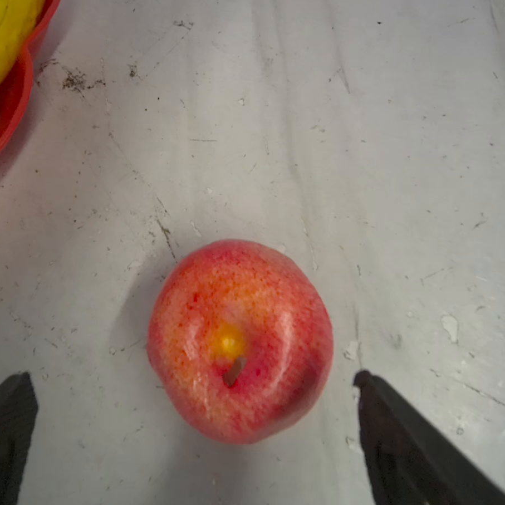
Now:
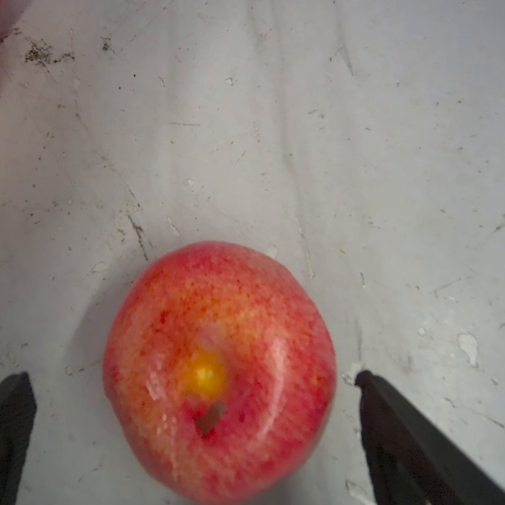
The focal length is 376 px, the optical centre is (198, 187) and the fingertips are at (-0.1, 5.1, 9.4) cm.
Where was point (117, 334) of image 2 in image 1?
[159, 312]
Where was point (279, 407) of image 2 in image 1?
[287, 363]
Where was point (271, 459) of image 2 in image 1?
[281, 402]
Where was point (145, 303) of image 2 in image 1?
[180, 287]
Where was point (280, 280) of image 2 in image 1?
[286, 268]
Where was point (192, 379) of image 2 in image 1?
[219, 345]
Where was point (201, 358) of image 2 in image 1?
[225, 329]
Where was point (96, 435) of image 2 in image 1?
[137, 402]
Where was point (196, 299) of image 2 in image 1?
[221, 283]
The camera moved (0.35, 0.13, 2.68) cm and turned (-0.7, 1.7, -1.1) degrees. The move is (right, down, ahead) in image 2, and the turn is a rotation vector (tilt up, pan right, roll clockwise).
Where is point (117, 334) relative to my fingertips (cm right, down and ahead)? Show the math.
In image 1: (159, 312)
Lens distortion: small
Without the rotation = (159, 312) rotated by (0.7, -1.7, 1.1) degrees = (146, 306)
Shift in x = 146 - 117 = 29 px
Pixels from centre = 146 - 198 = -52 px
Depth = (focal length · move right - pixels from centre · move ahead) / shift = (376 · 0.35 - (-52) · 2.68) / 29 = (131.6 - (-139.36)) / 29 = 270.96 / 29 = 9.3 cm
Right of the camera ≈ -2.0 cm
Down from the camera ≈ 3.4 cm
From the fingertips = (right, down, depth) - fingertips = (-2.0, 3.4, 9.3) - (-0.1, 5.1, 9.4) = (-1.9, -1.7, -0.1) cm
If I closed now, would that point be between the fingertips? maybe
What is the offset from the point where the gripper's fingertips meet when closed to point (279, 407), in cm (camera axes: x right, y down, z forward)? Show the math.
In image 1: (287, 363)
Lens distortion: small
Without the rotation = (287, 363) rotated by (0.7, -1.7, 1.1) degrees = (272, 358)
Shift in y = 358 - 407 = -49 px
Pixels from centre = 358 - 187 = 171 px
Depth = (focal length · move down - pixels from centre · move ahead) / shift = (376 · 0.13 - 171 · 2.68) / (-49) = (48.88 - 458.28) / (-49) = -409.4 / (-49) = 8.4 cm
Right of the camera ≈ 1.8 cm
Down from the camera ≈ 4.6 cm
From the fingertips = (right, down, depth) - fingertips = (1.8, 4.6, 8.4) - (-0.1, 5.1, 9.4) = (1.9, -0.5, -1.0) cm
If I closed now, would that point be between the fingertips? yes
